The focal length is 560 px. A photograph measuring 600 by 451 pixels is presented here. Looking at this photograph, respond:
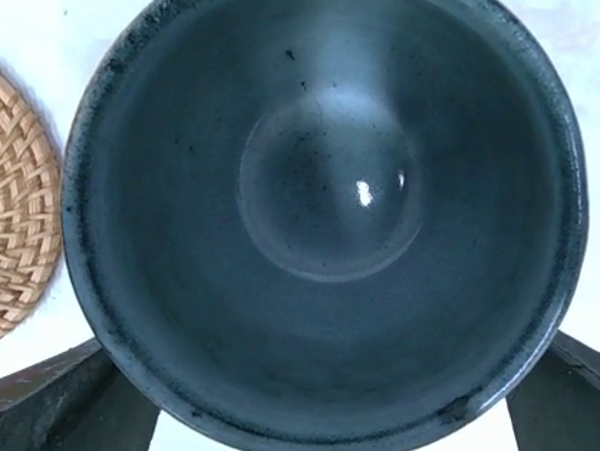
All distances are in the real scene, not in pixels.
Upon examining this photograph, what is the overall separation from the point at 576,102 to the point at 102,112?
0.143 metres

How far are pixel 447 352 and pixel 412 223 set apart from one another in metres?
0.035

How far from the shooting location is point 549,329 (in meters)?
0.084

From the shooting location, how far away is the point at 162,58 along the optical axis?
0.091 m

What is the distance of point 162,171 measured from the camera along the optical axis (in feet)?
0.344

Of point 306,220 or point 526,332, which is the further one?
point 306,220

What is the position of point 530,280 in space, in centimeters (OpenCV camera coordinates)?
(3.8, 0.9, 9.0)

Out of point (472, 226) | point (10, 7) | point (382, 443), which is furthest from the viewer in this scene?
point (10, 7)

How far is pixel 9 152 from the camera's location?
17.9 centimetres

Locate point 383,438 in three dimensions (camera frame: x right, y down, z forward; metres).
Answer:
(0.013, 0.033, 0.086)

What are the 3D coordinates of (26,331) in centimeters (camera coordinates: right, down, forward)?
(-8.9, 3.5, 19.1)

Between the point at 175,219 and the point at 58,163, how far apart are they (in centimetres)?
9.3

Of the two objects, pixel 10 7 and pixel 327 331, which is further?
pixel 10 7

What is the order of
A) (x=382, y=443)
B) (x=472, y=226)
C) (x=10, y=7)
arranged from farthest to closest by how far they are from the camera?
1. (x=10, y=7)
2. (x=472, y=226)
3. (x=382, y=443)

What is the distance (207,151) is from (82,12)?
0.301 feet

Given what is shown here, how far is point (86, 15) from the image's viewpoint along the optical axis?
0.578 ft

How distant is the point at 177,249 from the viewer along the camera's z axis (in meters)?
0.106

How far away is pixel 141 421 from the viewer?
0.129 m

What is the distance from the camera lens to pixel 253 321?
0.110 m

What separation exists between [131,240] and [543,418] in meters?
0.088

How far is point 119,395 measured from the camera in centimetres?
11.6

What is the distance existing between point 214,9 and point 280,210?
0.049 m

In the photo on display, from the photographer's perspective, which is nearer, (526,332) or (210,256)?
(526,332)
